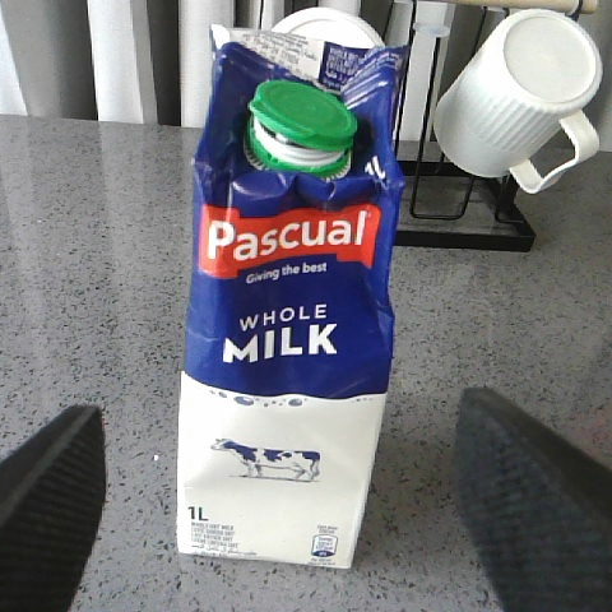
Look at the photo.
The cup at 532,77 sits 15.6 in from the camera.
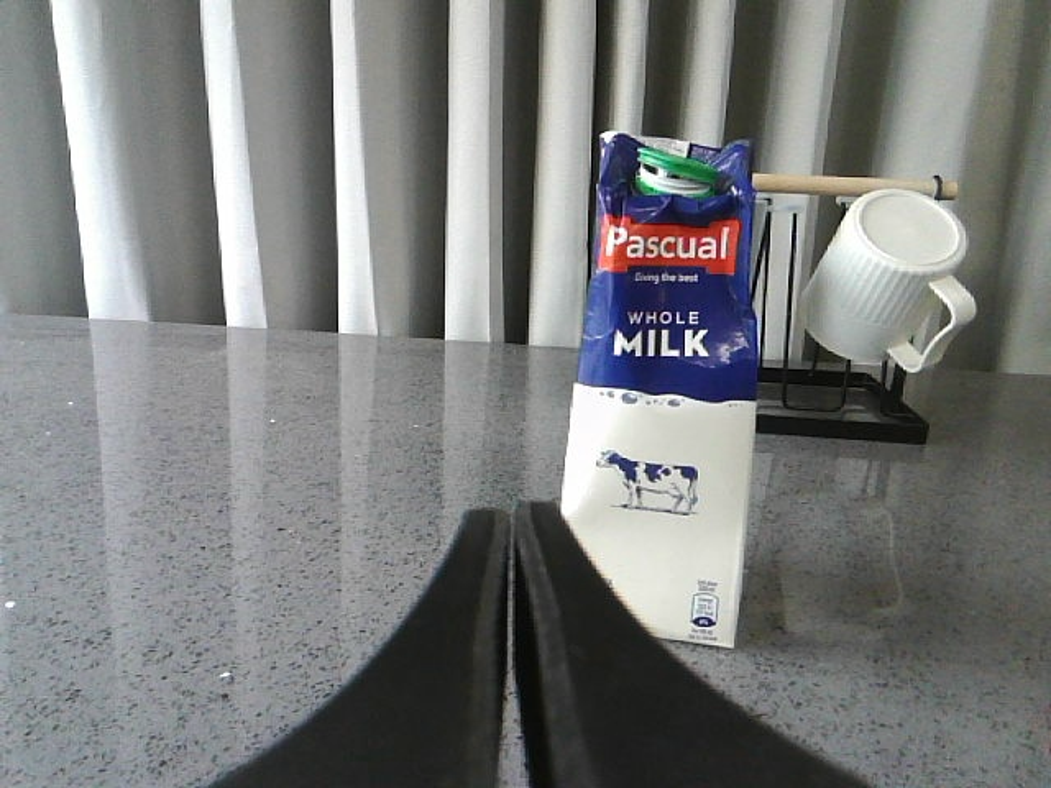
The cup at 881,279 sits 20.2 in from the camera.
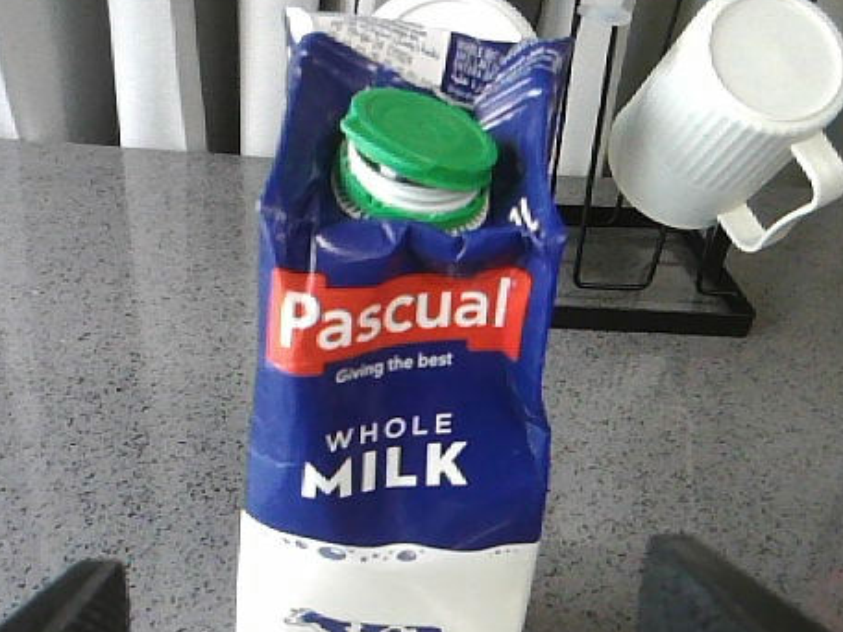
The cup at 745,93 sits 15.5 in from the camera.
